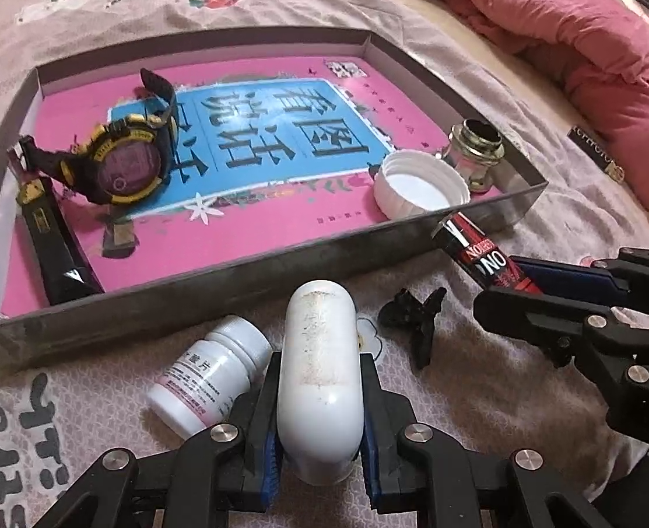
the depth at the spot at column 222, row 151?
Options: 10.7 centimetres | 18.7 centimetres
18.7 centimetres
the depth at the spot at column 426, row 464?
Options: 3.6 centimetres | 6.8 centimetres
6.8 centimetres
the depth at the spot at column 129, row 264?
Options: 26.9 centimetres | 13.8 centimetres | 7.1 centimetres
13.8 centimetres
